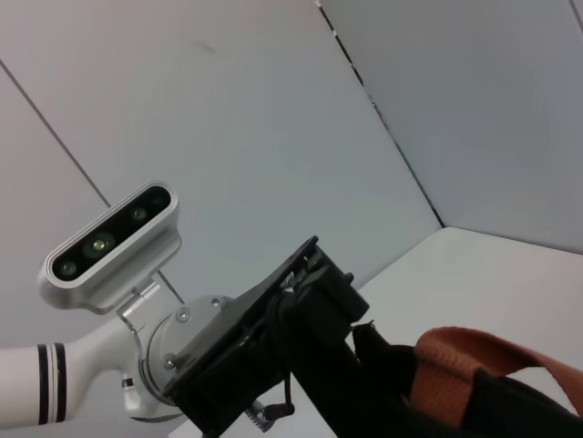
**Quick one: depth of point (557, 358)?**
51.5 cm

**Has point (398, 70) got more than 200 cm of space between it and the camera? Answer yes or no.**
no

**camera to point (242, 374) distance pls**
25.1 cm

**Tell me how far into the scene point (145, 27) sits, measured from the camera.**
76.9 cm

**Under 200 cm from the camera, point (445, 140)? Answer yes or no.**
yes

